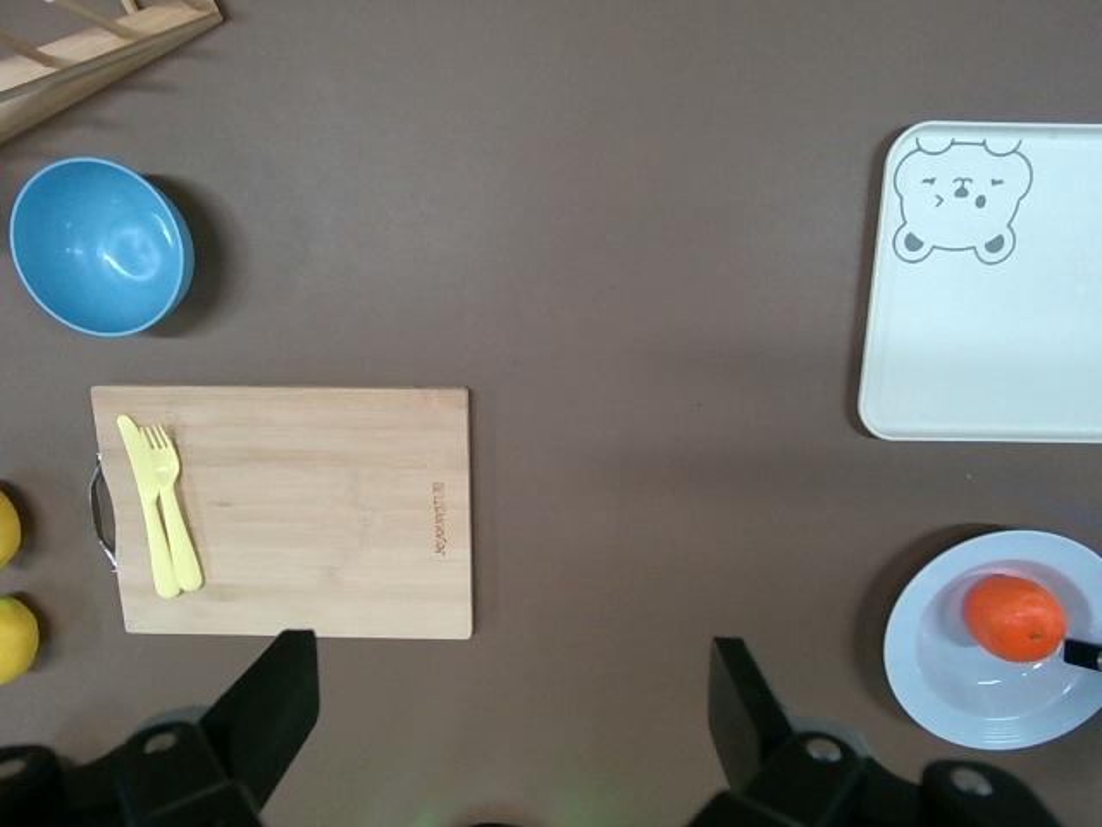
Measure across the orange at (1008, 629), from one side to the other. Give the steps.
True span ≈ 7.4 cm
Edges: (995, 656), (1032, 582)
Apparent span = √((1032 − 995)² + (656 − 582)²) = 83 px
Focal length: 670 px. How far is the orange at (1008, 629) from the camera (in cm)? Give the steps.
Depth = focal length × true span / apparent span = 670 × 7.4 / 83 = 59.7 cm
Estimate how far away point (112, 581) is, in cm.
62.8
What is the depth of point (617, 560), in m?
0.626
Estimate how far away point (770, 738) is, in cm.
11.4
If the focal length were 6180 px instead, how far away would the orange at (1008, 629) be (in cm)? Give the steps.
Depth = focal length × true span / apparent span = 6180 × 7.4 / 83 = 551.0 cm
